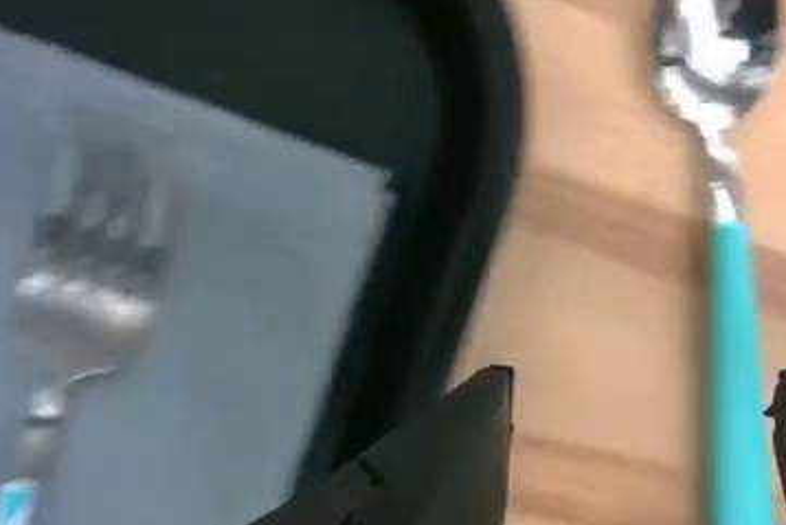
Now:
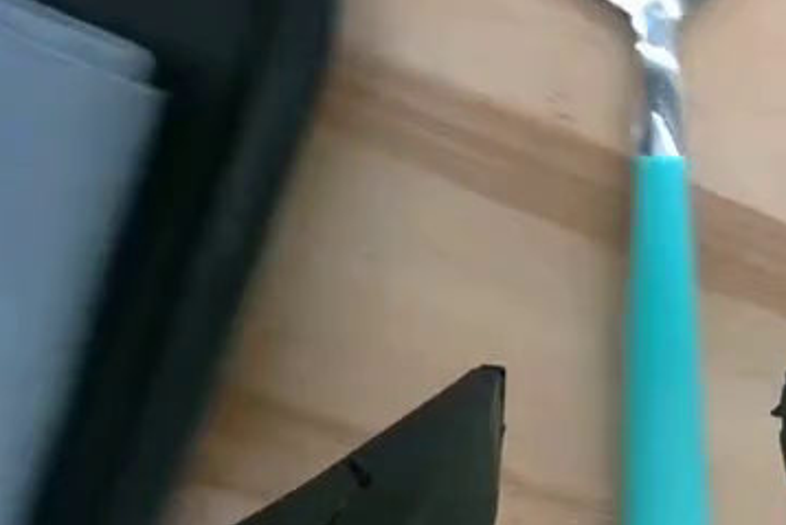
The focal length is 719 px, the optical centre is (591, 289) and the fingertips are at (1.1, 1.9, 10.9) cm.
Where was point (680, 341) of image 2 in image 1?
[747, 352]
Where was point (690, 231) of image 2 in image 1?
[752, 274]
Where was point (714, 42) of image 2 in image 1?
[756, 141]
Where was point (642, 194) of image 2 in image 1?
[717, 250]
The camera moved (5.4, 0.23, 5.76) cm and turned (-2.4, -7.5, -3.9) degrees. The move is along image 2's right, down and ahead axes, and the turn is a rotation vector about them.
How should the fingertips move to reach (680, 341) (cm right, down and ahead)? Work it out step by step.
Match in image 1: (747, 352)
Lens distortion: small
Corrected for the turn = (747, 352) rotated by (2.4, 7.5, 3.9) degrees = (844, 338)
Shift in x = 844 − 680 = 164 px
Pixels from centre = 844 − 591 = 253 px
Depth = (focal length × move right − pixels from centre × move ahead) / shift = (719 × 5.4 − 253 × 5.76) / 164 = (3882.6 − 1457.28) / 164 = 2425.32 / 164 = 14.8 cm
Right of the camera = (x − centre x) × depth / focal length = (680 − 591) × 14.8 / 719 = 1.8 cm
Down from the camera = (y − centre y) × depth / focal length = (341 − 289) × 14.8 / 719 = 1.1 cm
Offset = (right, down, depth) − fingertips = (1.8, 1.1, 14.8) − (1.1, 1.9, 10.9) = (0.7, -0.8, 3.9) cm
If I closed now, would that point be between the fingertips? no
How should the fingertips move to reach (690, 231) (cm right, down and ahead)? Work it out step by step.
Match in image 1: (752, 274)
Lens distortion: small
Corrected for the turn = (752, 274) rotated by (2.4, 7.5, 3.9) degrees = (856, 257)
Shift in x = 856 − 690 = 166 px
Pixels from centre = 856 − 591 = 265 px
Depth = (focal length × move right − pixels from centre × move ahead) / shift = (719 × 5.4 − 265 × 5.76) / 166 = (3882.6 − 1526.4) / 166 = 2356.2 / 166 = 14.2 cm
Right of the camera = (x − centre x) × depth / focal length = (690 − 591) × 14.2 / 719 = 2.0 cm
Down from the camera = (y − centre y) × depth / focal length = (231 − 289) × 14.2 / 719 = -1.1 cm
Offset = (right, down, depth) − fingertips = (2.0, -1.1, 14.2) − (1.1, 1.9, 10.9) = (0.9, -3.0, 3.3) cm
If I closed now, would that point be between the fingertips? no
